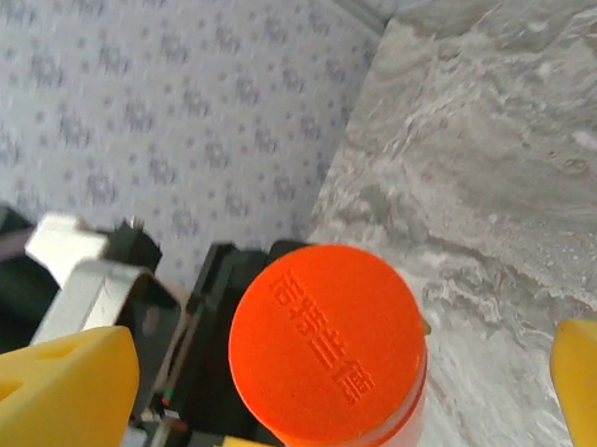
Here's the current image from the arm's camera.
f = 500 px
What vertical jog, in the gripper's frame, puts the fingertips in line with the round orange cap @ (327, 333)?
Down: 2.1 cm.

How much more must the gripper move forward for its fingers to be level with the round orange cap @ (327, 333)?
2.5 cm.

